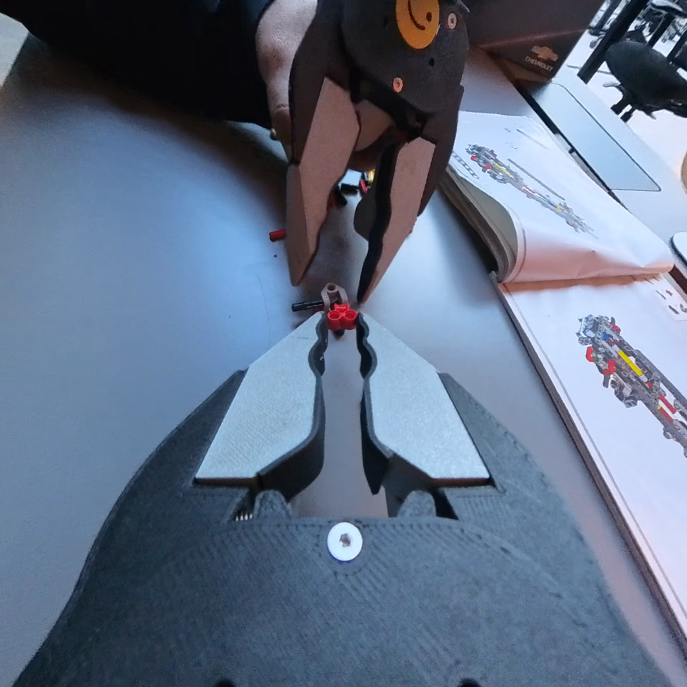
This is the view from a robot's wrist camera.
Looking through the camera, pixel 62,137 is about 0.22 m away.
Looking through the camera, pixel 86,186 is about 0.20 m away.
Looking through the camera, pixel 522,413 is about 0.19 m away.
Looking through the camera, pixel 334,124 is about 0.15 m away.
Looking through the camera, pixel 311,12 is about 0.17 m away.
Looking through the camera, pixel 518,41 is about 0.45 m away.
